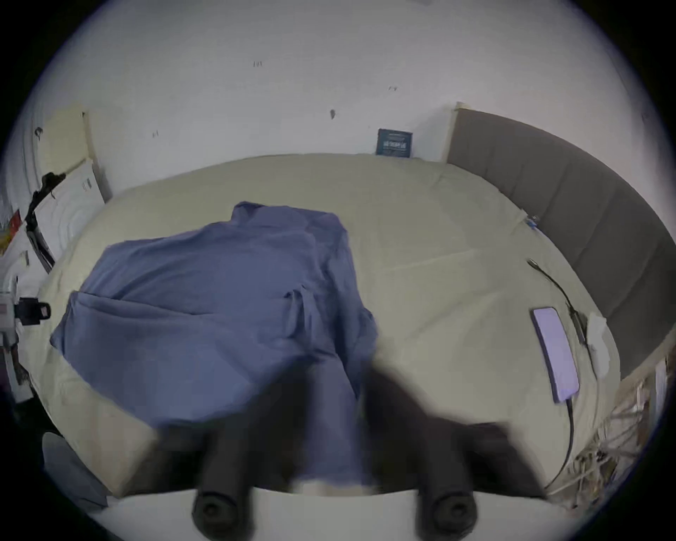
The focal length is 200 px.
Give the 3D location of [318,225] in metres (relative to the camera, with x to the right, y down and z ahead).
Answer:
(-0.034, -0.080, 0.343)

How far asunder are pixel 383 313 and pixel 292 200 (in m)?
0.321

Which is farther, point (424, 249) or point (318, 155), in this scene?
point (318, 155)

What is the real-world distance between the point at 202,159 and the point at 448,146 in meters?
1.270

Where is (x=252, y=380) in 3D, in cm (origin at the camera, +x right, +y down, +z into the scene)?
(-9.4, 12.0, 18.6)

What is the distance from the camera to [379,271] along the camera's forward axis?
27.5cm

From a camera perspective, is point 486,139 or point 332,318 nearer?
point 332,318

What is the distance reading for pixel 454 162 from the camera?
0.755 m

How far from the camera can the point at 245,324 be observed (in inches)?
9.02

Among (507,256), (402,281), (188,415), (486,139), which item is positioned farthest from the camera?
(486,139)

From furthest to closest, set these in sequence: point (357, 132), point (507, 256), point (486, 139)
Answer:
point (357, 132) > point (486, 139) > point (507, 256)

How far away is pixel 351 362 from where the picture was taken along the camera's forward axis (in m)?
0.201

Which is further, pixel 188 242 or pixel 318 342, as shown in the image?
pixel 188 242

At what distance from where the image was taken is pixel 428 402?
158 millimetres

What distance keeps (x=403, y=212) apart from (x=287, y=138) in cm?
74.9

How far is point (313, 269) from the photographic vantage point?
0.286 metres

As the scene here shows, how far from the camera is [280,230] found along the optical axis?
0.314 meters

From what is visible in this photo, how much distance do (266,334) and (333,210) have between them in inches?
10.56

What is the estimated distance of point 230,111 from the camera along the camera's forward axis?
2.138 ft

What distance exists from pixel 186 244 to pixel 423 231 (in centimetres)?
42.5

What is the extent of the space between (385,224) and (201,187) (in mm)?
599

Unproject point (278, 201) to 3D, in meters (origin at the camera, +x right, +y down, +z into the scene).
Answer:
(-0.132, -0.153, 0.415)

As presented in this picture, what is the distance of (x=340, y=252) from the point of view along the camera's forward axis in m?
0.297
